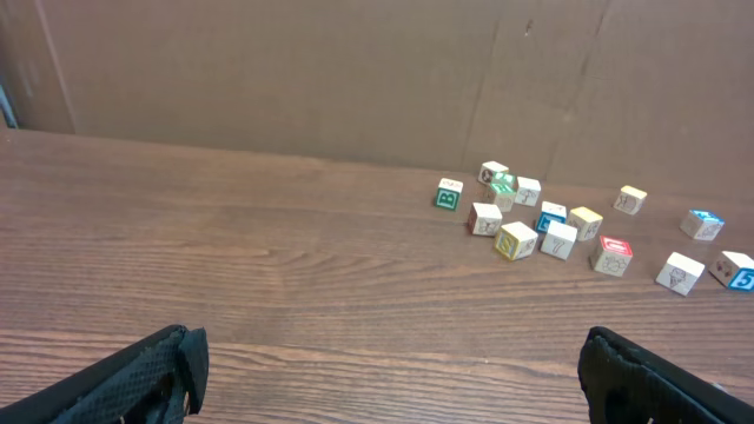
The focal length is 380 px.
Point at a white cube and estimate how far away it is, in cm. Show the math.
Pixel: (681, 271)
Endpoints: (671, 290), (687, 258)
Size in pixels = √((687 − 671)² + (290 − 258)²) = 36 px
Physical size ≈ 3.8 cm
Depth = focal length × physical size ÷ size in pixels = 380 × 3.8 ÷ 36 = 40.1 cm
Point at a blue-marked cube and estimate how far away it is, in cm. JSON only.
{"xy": [554, 211], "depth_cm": 48.3}
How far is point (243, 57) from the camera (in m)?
0.567
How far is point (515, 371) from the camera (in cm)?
30.0
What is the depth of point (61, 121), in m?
0.641
